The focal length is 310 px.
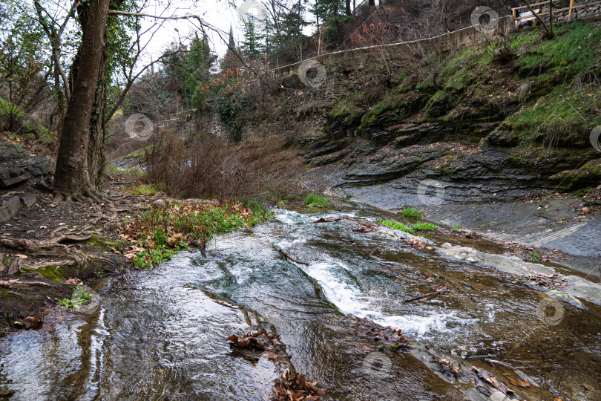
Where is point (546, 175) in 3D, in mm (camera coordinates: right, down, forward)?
(7218, -729, 9008)

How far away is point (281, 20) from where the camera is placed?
145 inches

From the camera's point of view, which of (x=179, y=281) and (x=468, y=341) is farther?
(x=179, y=281)

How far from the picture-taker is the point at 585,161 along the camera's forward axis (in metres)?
8.37

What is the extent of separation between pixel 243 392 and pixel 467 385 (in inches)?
70.0

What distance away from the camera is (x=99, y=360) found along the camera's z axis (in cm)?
230

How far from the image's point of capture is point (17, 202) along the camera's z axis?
192 inches

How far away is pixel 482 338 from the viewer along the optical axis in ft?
10.7

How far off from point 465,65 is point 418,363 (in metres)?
15.1

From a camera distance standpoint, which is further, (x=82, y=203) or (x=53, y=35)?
(x=53, y=35)

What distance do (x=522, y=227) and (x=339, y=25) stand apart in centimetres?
2324

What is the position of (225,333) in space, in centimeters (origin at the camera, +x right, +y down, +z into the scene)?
(-71, 125, 288)

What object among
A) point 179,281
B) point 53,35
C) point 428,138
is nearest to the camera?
point 179,281

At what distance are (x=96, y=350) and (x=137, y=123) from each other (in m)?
20.1

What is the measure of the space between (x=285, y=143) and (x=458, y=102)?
32.8ft

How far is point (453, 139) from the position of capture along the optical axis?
13031mm

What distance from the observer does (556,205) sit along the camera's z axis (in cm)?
798

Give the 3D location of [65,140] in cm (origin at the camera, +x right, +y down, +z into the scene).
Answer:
(-438, -112, 573)

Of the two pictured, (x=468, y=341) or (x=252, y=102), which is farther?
(x=252, y=102)

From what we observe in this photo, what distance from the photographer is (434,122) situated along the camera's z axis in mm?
14039

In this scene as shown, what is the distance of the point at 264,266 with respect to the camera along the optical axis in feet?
16.3

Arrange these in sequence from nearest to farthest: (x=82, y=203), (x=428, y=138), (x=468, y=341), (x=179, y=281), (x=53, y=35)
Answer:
(x=468, y=341)
(x=179, y=281)
(x=82, y=203)
(x=53, y=35)
(x=428, y=138)

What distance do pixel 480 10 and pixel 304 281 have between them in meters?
20.6
